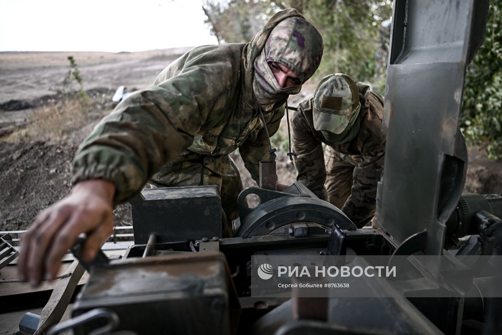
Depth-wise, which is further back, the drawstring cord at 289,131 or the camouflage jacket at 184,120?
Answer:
The drawstring cord
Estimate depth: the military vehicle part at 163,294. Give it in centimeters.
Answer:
96 cm
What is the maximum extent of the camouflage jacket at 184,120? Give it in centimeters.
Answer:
80 cm
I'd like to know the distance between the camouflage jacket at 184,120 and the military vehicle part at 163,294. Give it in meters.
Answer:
0.52 m
